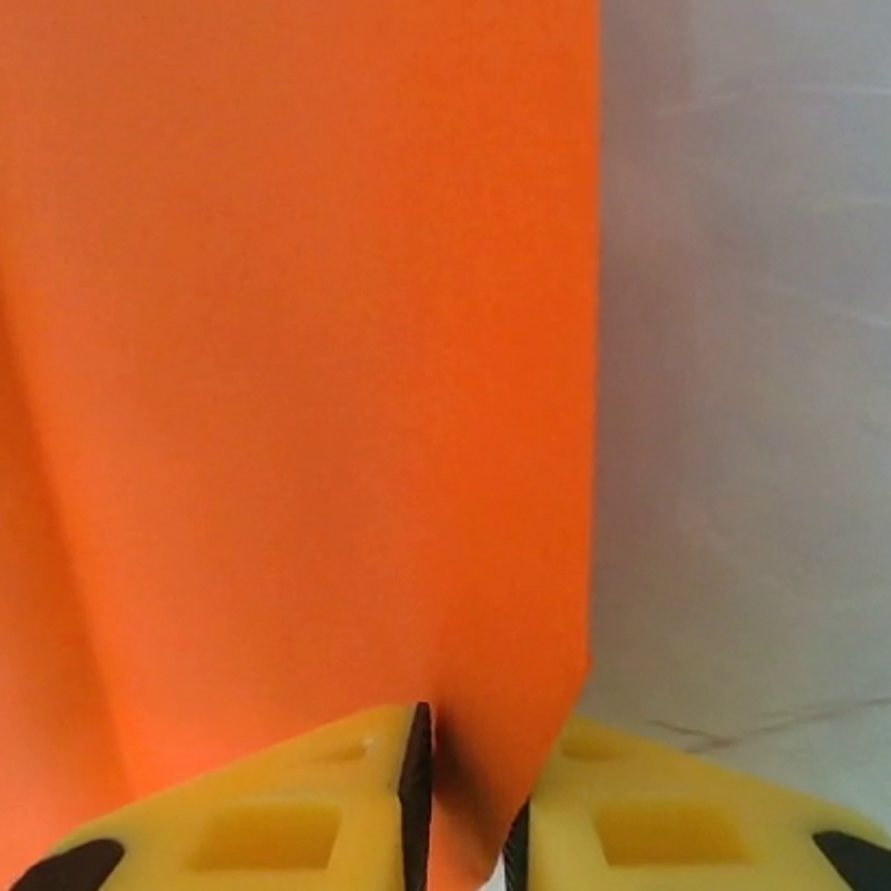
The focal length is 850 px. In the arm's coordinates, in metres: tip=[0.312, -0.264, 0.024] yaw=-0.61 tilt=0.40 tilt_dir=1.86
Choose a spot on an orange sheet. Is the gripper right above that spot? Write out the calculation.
Orange sheet: at (190, 222)
Going straight down, the gripper lands at: (463, 749)
Error right in the image: about -0.034 m
Error up in the image: about 0.057 m
Image right, in the arm's axes = (cos(yaw), sin(yaw)) = (cos(-0.61), sin(-0.61)) = (0.820, -0.573)
Image up, in the arm's axes = (-sin(yaw), cos(yaw)) = (0.573, 0.820)
Move = error right * image right + error up * image up = -0.034 * (0.820, -0.573) + 0.057 * (0.573, 0.820) = (0.005, 0.066) m
Target = tip + move = (0.312, -0.264) + (0.005, 0.066) = (0.317, -0.198) m
Distance to move = sqrt(0.005^2 + 0.066^2) = 0.066 m
Lined up (within 0.02 m)? 0.066 >= 0.02, so no
